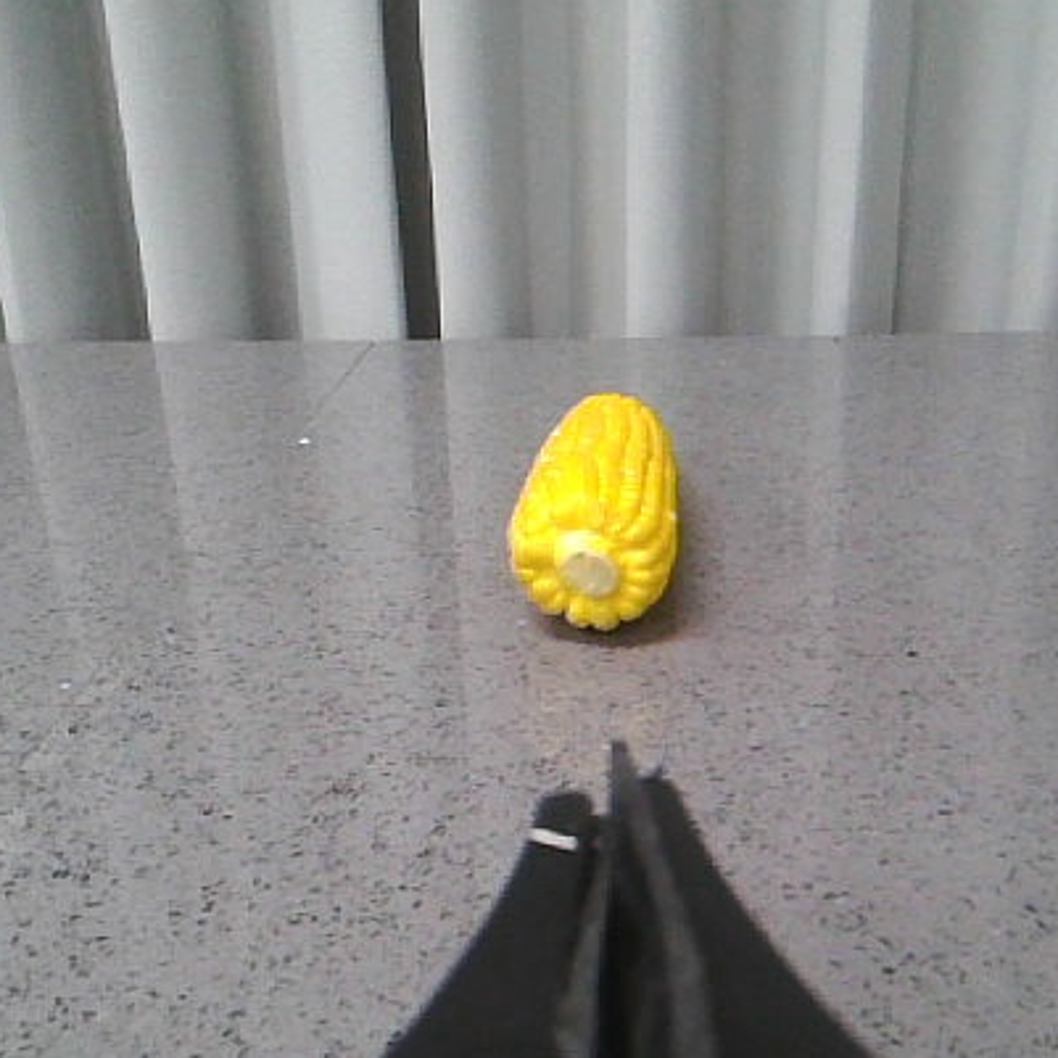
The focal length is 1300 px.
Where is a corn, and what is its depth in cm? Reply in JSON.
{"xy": [594, 507], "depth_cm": 38.0}
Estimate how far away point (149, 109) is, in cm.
74.0
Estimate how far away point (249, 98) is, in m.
0.76
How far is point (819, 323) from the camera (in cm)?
75.2
